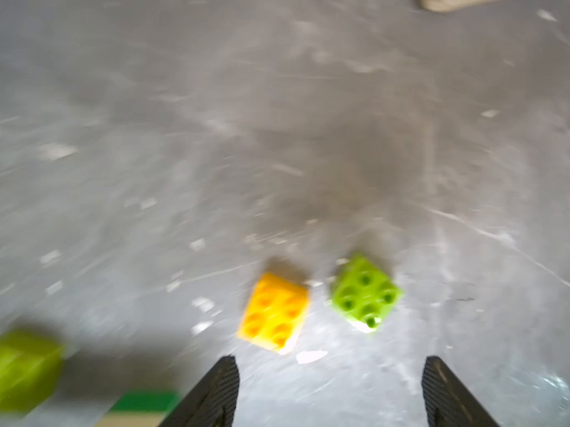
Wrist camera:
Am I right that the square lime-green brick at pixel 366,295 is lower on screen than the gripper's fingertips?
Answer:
No.
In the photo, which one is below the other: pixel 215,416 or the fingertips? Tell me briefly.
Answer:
Pixel 215,416 appears below the fingertips in the photo.
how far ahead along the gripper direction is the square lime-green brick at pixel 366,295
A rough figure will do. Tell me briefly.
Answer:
Something like 6 cm.
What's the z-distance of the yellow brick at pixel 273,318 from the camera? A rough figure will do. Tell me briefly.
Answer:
It's 16 cm away.
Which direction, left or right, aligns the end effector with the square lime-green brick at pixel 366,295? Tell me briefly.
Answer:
right
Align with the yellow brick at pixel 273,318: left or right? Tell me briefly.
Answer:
Confirmed: left.
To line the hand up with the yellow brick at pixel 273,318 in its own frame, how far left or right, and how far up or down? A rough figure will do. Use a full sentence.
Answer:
It's 3 cm left and 3 cm down in the gripper's frame.
